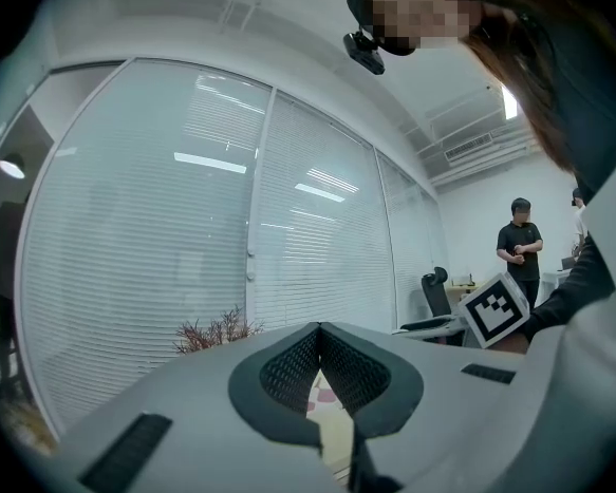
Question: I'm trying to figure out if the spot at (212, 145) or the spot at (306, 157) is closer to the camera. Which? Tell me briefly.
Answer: Going with the spot at (212, 145).

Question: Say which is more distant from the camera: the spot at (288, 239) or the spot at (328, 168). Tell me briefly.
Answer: The spot at (328, 168) is farther.

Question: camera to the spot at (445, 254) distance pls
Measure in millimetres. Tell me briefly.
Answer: That's 2282 mm.

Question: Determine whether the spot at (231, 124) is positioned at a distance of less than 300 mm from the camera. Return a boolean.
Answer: false

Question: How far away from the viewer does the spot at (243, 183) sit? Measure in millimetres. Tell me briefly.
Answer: Looks like 674 mm.

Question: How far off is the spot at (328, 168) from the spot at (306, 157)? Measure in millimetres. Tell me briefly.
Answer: I get 163 mm.

